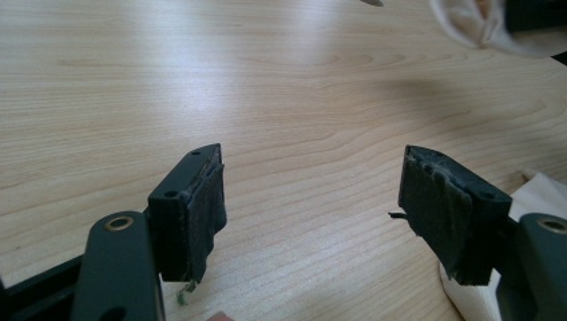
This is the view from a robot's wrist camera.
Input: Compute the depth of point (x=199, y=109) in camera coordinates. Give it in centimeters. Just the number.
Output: 17.6
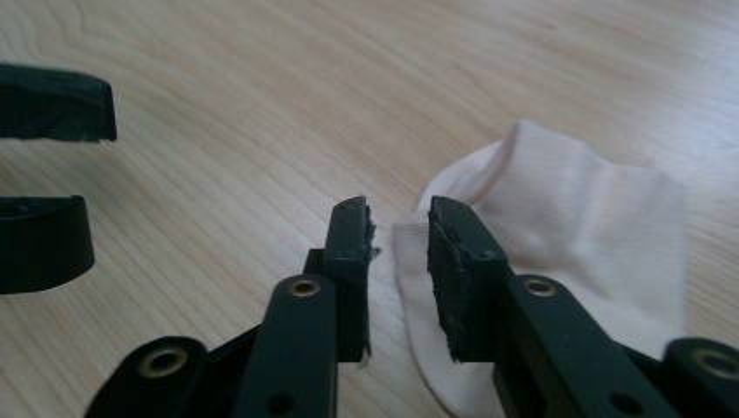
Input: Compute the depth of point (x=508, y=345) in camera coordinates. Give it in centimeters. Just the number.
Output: 7.1
